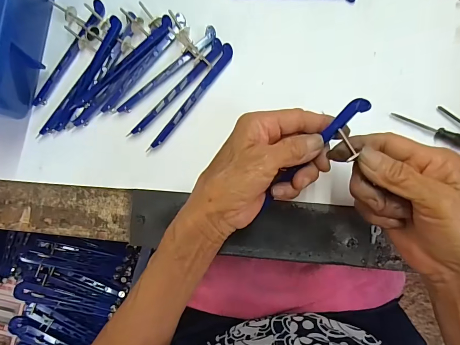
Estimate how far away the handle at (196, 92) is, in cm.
30.6
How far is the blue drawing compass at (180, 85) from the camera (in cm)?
30.7
